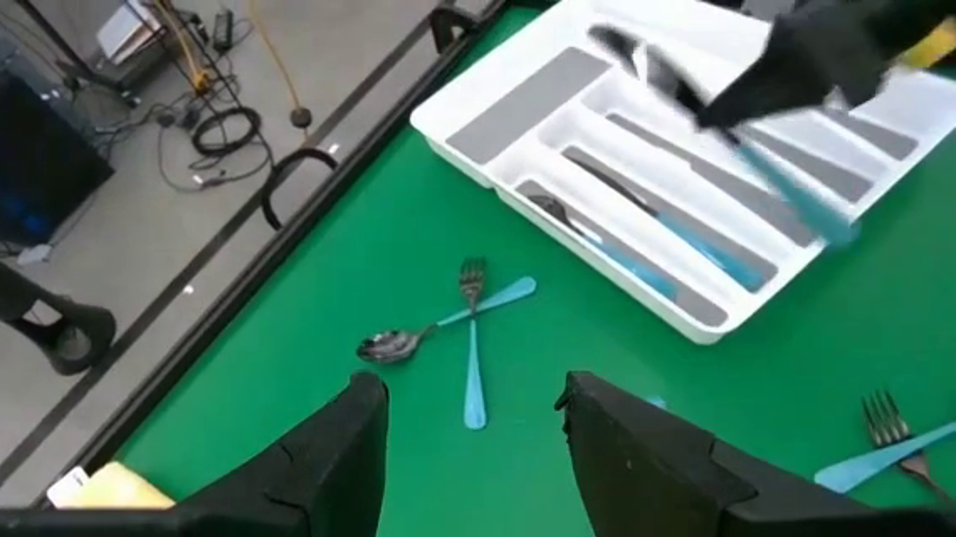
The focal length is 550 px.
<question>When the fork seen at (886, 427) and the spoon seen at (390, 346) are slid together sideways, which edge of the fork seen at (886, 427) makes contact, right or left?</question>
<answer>Left.</answer>
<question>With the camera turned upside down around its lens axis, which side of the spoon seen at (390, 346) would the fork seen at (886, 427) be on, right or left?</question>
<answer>Left.</answer>
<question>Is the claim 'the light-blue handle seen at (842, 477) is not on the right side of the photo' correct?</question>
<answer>No.</answer>
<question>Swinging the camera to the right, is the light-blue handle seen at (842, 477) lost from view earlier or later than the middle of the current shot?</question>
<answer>Later.</answer>
